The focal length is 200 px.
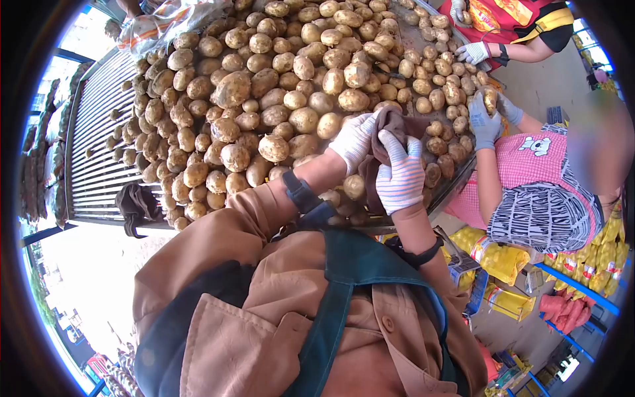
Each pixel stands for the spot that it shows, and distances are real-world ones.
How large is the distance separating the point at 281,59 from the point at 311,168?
0.335 metres

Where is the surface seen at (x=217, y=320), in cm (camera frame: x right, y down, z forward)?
(-7.7, 8.3, 10.5)

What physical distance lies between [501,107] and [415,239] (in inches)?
22.99

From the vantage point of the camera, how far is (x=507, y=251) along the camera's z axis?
1.033m

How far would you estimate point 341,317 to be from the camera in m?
0.146

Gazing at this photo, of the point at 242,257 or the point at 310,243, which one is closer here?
the point at 242,257

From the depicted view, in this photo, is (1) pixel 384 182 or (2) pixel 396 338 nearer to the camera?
(2) pixel 396 338

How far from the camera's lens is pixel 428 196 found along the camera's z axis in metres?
0.540

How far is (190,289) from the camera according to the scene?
0.419 ft

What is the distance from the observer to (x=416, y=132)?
35.9cm

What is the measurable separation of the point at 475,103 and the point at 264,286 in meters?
0.580

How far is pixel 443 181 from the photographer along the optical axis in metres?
0.576

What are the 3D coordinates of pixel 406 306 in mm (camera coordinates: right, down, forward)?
(75, 106, 169)

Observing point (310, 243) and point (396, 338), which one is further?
point (310, 243)

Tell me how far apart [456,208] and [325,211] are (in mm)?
534

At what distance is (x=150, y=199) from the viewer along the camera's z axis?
49.2 centimetres

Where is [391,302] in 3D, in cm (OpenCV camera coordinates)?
(6.1, 10.2, 17.2)

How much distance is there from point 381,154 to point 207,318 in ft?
0.999

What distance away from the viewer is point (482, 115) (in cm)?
36.7

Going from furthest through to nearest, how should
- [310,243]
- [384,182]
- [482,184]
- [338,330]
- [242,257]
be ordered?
[482,184] > [384,182] > [310,243] > [242,257] > [338,330]

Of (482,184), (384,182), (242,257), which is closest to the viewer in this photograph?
(242,257)

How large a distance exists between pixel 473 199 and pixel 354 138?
496 millimetres

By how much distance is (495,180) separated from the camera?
0.387 meters
